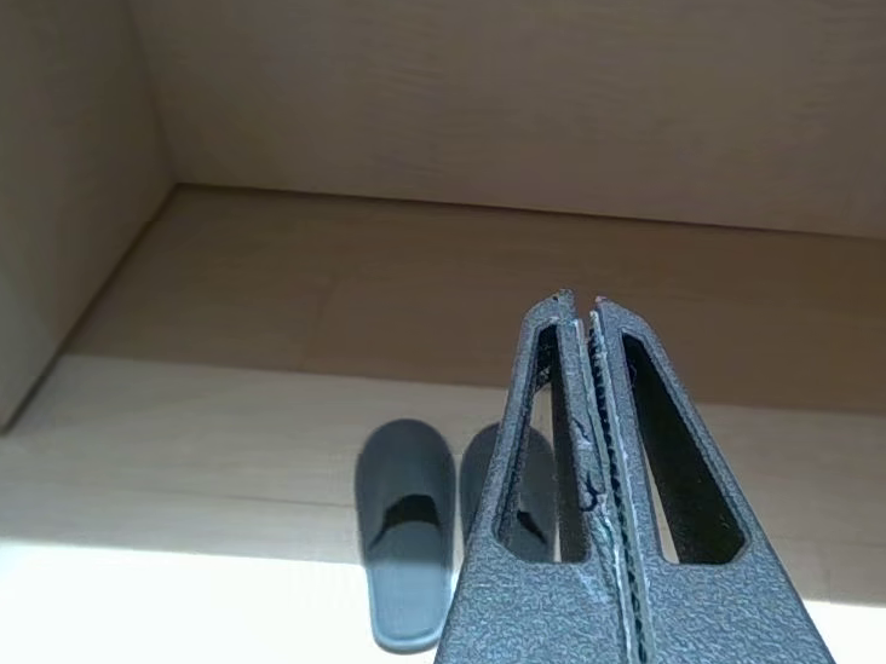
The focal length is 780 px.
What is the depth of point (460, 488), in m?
0.856
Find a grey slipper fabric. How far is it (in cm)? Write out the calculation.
Location: (404, 472)
Edges: (404, 420), (404, 652)
Apparent span = 652 − 420 = 232 px
Physical span ≈ 25.3 cm
Depth = focal length × physical span / apparent span = 780 × 25.3 / 232 = 85.1 cm
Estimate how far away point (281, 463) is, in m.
0.885
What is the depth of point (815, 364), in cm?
103.7
